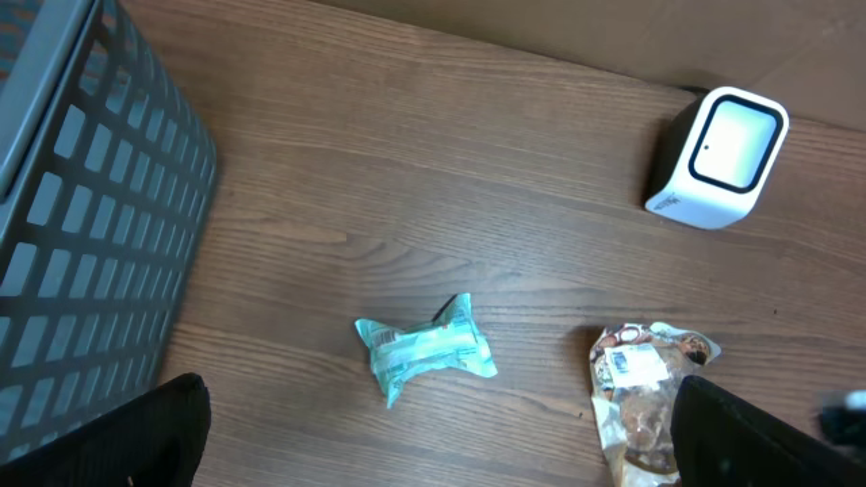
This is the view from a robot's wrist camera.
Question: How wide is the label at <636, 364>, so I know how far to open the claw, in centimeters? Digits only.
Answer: 5.2

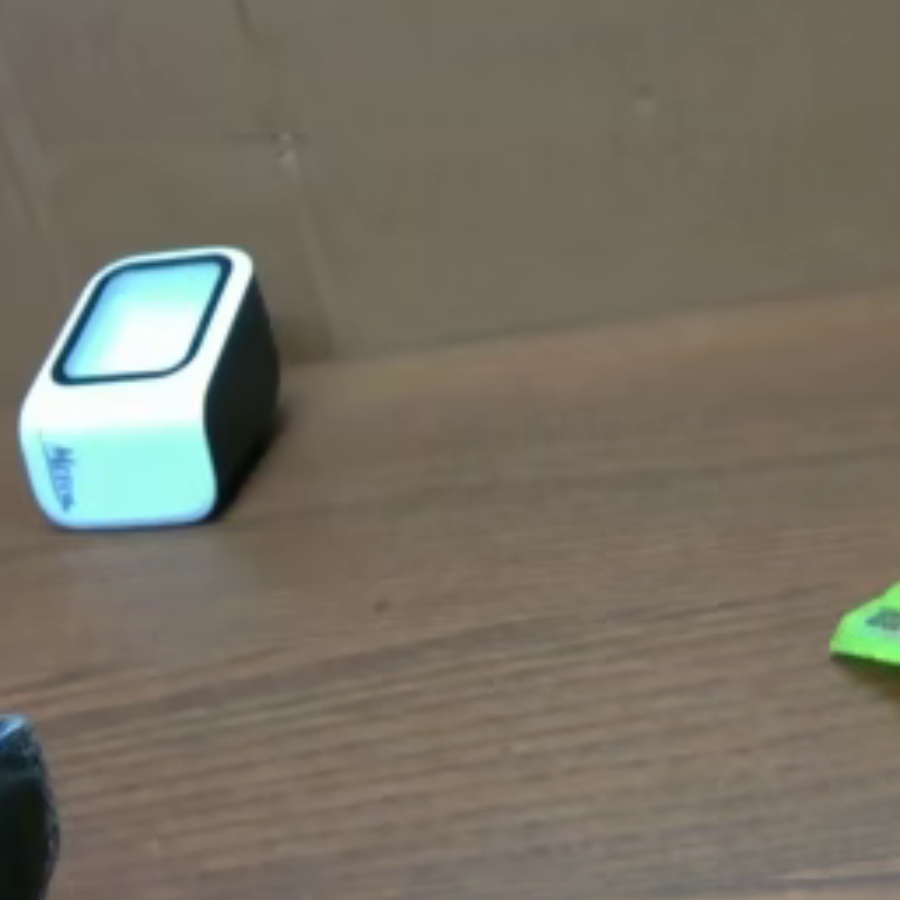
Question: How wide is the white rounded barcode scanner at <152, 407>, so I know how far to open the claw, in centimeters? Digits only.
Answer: 11.1

